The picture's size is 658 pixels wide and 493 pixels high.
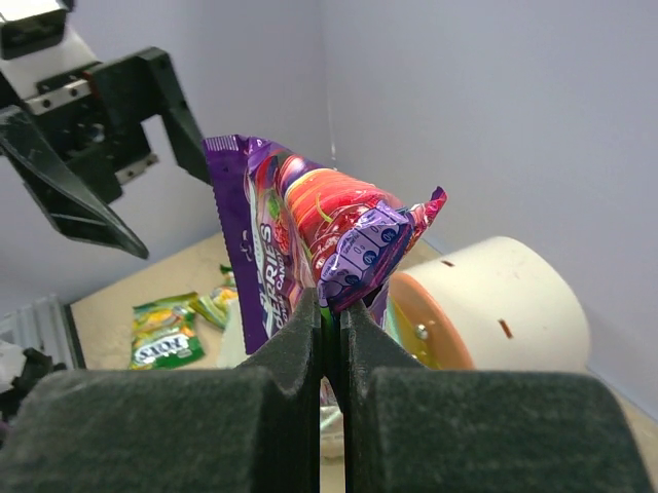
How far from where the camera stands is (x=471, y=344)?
0.449m

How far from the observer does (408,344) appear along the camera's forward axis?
0.579 metres

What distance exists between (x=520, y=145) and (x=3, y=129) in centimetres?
60.2

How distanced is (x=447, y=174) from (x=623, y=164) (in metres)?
0.307

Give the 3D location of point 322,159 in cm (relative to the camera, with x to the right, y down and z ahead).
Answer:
(-3.6, -24.8, 108.8)

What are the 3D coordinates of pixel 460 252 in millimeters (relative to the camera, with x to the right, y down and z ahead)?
(175, 0, 567)

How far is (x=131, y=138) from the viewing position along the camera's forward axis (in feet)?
1.091

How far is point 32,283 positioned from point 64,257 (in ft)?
0.280

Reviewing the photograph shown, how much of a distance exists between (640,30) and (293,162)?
47.0cm

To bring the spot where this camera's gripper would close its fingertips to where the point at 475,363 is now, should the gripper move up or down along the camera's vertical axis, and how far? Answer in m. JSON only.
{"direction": "down", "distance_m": 0.107}

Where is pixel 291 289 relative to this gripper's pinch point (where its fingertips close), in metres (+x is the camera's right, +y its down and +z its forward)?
(-0.016, -0.001, 0.011)

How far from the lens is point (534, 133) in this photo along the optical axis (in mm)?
571

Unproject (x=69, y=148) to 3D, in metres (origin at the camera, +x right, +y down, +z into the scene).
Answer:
(-0.200, -0.078, 0.299)

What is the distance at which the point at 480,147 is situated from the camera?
0.664 m

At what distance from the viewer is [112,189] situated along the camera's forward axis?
332 mm

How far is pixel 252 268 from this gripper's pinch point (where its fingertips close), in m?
0.058

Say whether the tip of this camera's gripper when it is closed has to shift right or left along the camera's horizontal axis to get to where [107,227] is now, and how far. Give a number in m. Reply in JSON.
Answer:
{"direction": "left", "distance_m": 0.164}

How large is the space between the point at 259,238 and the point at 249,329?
0.055 m

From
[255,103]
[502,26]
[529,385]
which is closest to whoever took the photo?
[529,385]

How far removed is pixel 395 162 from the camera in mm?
882

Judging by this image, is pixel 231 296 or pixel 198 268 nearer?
pixel 231 296

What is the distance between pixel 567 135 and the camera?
1.744ft

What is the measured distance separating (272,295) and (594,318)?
0.631m

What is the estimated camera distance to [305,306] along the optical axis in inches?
4.78

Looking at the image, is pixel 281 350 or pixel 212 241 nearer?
pixel 281 350

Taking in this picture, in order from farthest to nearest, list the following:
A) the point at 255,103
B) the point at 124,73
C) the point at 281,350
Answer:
1. the point at 255,103
2. the point at 124,73
3. the point at 281,350

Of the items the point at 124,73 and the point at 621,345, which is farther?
the point at 621,345
